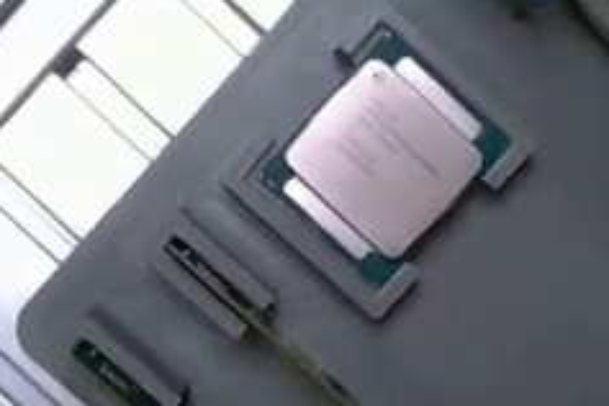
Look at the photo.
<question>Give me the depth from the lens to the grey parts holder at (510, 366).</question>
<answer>28.7 centimeters</answer>
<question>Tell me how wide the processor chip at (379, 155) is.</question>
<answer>4.2 centimeters</answer>
